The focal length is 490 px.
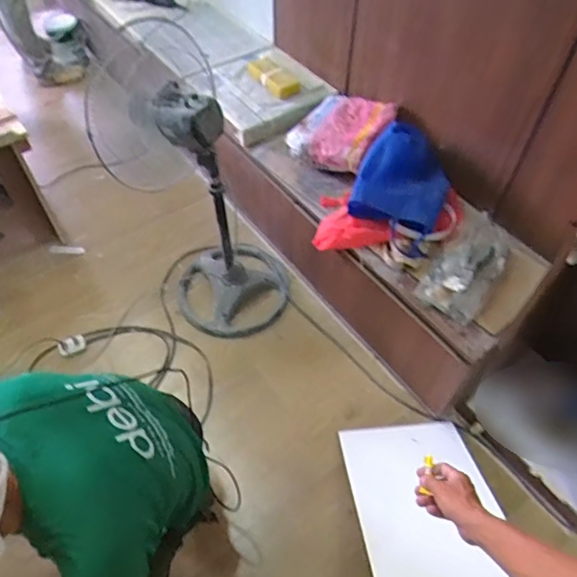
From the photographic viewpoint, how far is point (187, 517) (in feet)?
3.123

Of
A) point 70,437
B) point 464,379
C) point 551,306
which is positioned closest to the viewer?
point 70,437

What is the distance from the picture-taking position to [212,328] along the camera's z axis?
1.708 meters

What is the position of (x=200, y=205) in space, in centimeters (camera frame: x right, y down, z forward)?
(-35.0, -33.0, 195.3)

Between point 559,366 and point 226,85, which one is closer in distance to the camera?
point 559,366

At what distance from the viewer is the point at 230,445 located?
4.787ft

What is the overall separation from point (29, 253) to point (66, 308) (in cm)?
31.8

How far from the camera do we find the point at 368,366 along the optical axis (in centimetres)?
167.1

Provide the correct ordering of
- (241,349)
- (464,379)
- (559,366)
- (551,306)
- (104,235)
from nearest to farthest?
(551,306) → (559,366) → (464,379) → (241,349) → (104,235)

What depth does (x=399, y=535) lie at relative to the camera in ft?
3.882

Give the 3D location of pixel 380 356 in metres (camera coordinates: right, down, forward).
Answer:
(0.304, 0.224, 1.619)

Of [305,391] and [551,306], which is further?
[305,391]

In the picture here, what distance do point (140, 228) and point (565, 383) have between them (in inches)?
62.22

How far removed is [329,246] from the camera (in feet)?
4.873

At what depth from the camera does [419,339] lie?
1423 millimetres

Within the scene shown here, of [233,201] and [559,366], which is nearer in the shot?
[559,366]

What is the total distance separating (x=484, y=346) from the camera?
1.280 meters

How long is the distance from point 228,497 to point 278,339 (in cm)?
53.5

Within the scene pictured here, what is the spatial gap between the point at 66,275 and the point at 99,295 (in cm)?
15.9

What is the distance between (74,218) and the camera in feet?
6.678

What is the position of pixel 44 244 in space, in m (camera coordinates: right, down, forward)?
(-0.980, -0.177, 1.964)

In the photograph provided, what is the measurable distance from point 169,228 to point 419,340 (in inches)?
42.11

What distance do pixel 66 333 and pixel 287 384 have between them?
2.653 feet
